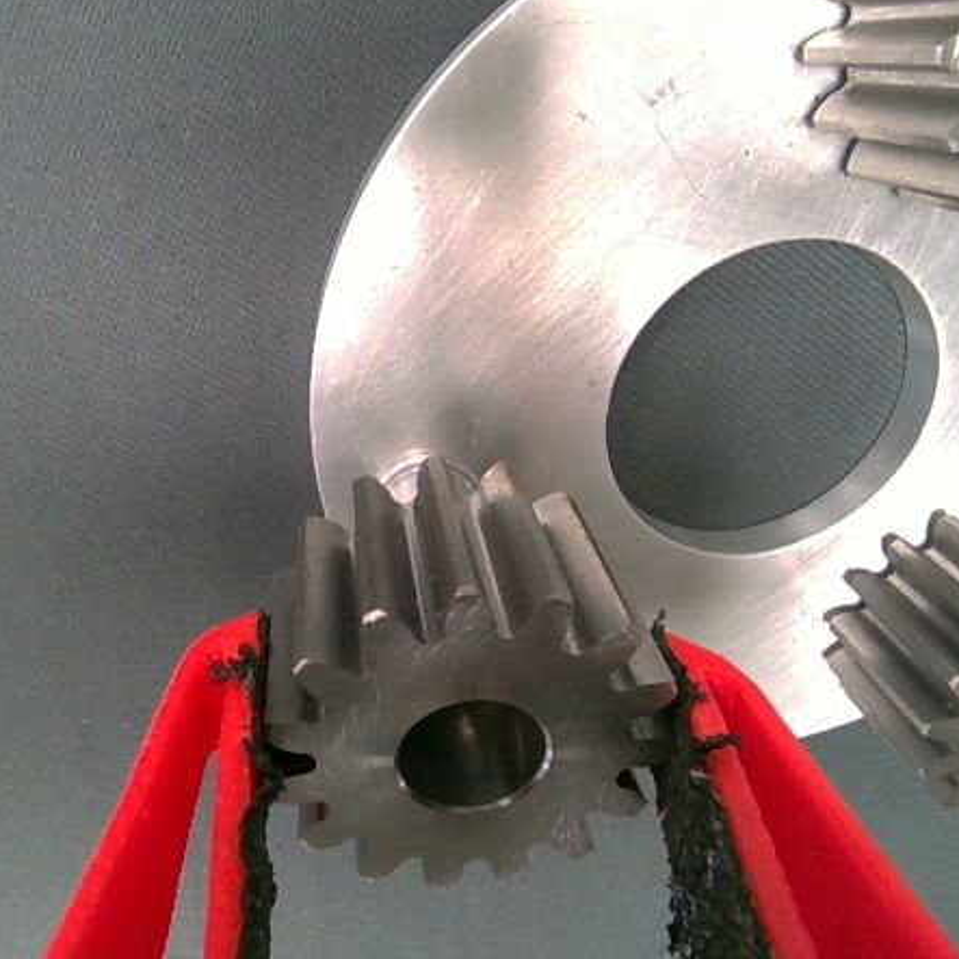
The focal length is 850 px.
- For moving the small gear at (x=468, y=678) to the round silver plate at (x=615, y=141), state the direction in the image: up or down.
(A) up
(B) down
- A
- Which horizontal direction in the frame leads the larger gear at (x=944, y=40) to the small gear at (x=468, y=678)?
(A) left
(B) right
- A
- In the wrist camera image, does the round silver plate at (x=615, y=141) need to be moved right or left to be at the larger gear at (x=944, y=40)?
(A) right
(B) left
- A
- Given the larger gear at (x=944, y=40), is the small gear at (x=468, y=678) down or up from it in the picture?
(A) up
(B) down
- B
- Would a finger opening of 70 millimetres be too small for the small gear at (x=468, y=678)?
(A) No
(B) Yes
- A
